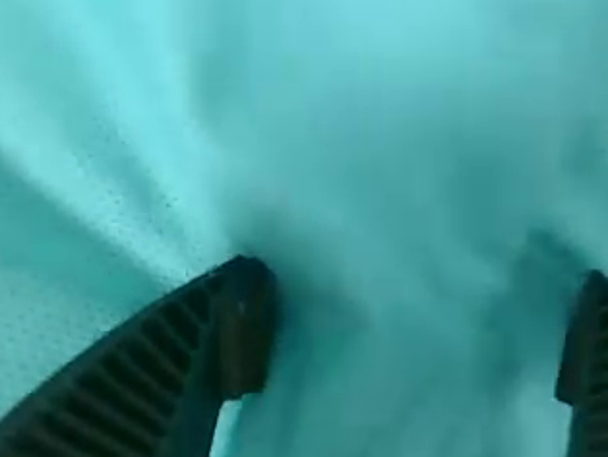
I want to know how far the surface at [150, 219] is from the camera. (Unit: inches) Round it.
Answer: 5 in
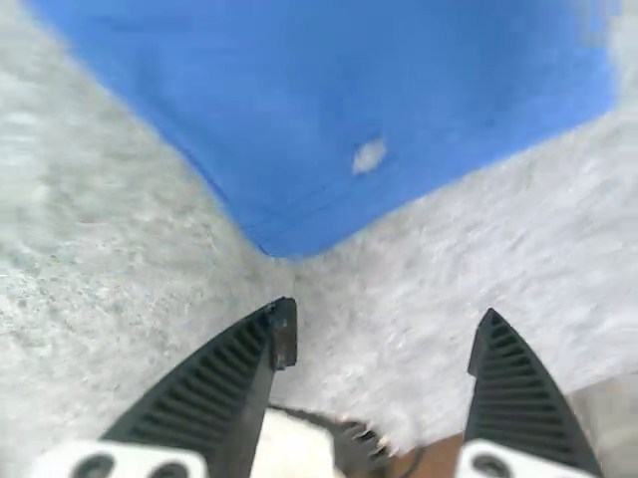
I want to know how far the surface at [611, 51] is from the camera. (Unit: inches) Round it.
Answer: 7 in
